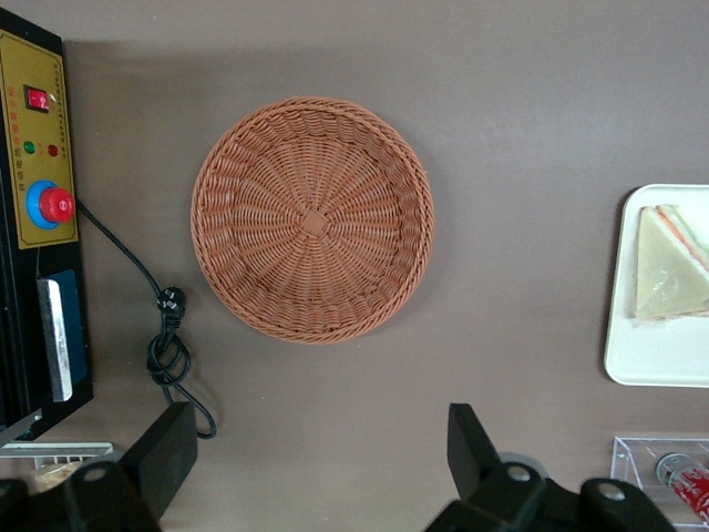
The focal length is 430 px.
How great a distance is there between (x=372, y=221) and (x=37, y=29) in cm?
44.4

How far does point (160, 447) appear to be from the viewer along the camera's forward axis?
11.9cm

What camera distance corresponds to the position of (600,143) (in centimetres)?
53.0

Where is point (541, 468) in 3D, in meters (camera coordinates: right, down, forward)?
(0.261, 0.279, 0.608)

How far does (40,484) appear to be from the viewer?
0.626 metres

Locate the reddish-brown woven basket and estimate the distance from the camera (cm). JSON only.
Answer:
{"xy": [312, 222], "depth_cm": 55.4}

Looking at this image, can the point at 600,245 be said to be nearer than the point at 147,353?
Yes

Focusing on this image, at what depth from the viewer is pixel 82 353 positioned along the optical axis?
575 mm

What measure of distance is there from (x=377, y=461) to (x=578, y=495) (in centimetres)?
56.5

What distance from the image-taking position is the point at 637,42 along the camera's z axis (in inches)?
20.02

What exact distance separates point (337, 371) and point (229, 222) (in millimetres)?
249

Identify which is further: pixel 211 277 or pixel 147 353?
pixel 147 353

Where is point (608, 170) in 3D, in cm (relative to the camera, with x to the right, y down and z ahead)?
(31.5, -12.7, 53.5)

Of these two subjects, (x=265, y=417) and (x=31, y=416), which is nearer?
(x=31, y=416)

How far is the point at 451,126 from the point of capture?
53.6 centimetres

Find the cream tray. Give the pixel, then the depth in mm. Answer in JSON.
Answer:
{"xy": [654, 361], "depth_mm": 570}

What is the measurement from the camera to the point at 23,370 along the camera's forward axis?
48.1 cm

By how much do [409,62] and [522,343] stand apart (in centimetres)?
39.1

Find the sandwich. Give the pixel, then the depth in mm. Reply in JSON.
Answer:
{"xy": [668, 264], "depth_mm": 545}

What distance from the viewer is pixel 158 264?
0.586 metres
